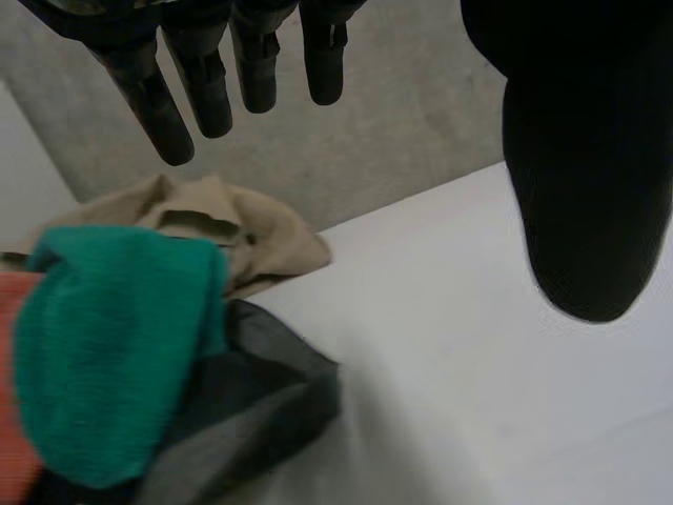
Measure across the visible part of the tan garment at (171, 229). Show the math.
Actual span ≈ 31.6 cm
Edge pixels: (63, 216), (328, 249)
Apparent span = √((328 - 63)² + (249 - 216)²) = 267 px
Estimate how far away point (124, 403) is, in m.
0.224
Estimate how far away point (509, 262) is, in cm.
40.5
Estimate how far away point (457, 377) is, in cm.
29.2
